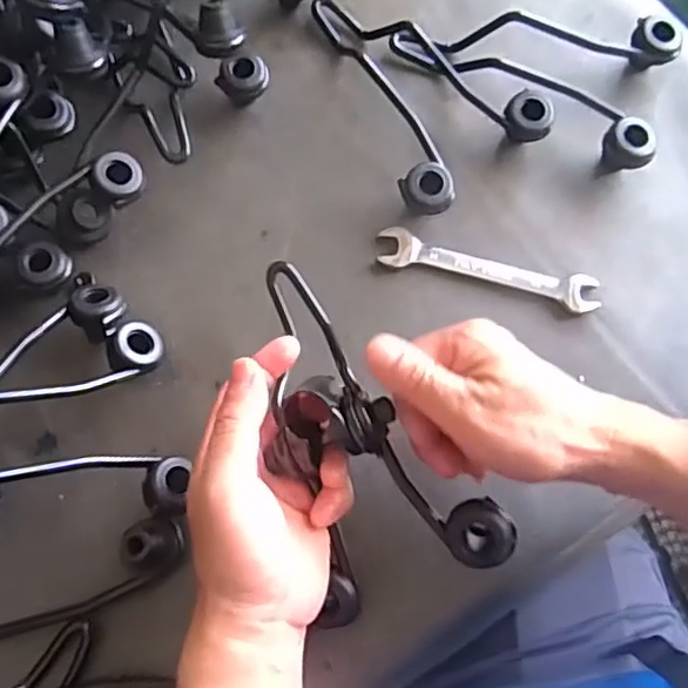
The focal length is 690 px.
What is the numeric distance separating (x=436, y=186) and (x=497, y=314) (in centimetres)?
9.3

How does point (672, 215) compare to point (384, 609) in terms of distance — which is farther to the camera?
point (672, 215)

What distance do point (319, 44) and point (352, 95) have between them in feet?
0.181

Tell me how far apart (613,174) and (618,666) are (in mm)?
339

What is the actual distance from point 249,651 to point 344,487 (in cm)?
9.2

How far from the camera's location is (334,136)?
19.45 inches

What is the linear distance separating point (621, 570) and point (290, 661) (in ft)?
1.045

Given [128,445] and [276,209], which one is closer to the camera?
[128,445]

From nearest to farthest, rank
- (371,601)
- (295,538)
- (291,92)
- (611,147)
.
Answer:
(295,538) < (371,601) < (611,147) < (291,92)

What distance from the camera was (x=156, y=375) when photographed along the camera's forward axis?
442 mm

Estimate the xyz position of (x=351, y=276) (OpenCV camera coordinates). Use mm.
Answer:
(5, -45, 464)

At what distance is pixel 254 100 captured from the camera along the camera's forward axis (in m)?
0.503

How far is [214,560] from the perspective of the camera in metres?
0.302

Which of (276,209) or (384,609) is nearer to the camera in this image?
(384,609)

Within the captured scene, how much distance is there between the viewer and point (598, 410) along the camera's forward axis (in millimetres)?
332

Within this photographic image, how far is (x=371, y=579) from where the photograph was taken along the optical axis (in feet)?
1.342

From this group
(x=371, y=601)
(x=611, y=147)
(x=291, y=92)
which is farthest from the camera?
(x=291, y=92)

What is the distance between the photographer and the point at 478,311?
0.458 metres

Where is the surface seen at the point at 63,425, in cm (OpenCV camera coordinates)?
(-17.6, 5.1, 43.7)

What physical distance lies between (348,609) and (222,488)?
11.8 centimetres

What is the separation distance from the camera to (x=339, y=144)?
0.492 meters

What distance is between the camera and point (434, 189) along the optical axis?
0.447m

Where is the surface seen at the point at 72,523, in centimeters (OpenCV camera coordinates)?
(-16.6, 11.0, 42.5)
